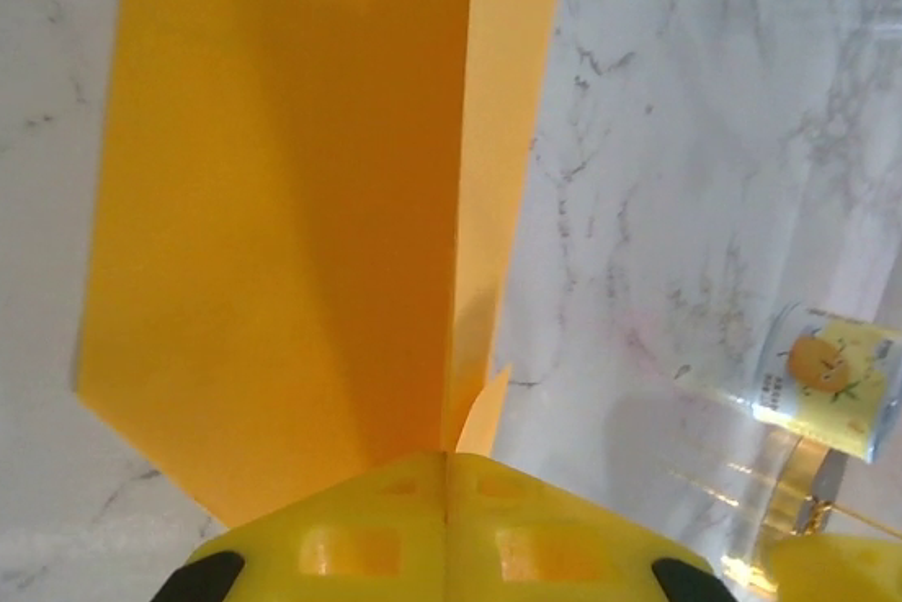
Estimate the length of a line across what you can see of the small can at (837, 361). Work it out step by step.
Physical span ≈ 6.9 cm
Endpoints: (812, 439), (852, 320)
Span in pixels = √((852 - 812)² + (439 - 320)²) = 126 px
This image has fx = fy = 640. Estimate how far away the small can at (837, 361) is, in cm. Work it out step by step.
Depth = focal length × physical span / span in pixels = 640 × 6.9 / 126 = 35.0 cm
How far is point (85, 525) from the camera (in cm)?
10.6
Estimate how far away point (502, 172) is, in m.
0.157
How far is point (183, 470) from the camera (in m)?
0.116
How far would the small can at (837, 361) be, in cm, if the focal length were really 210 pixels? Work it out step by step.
Depth = focal length × physical span / span in pixels = 210 × 6.9 / 126 = 11.5 cm
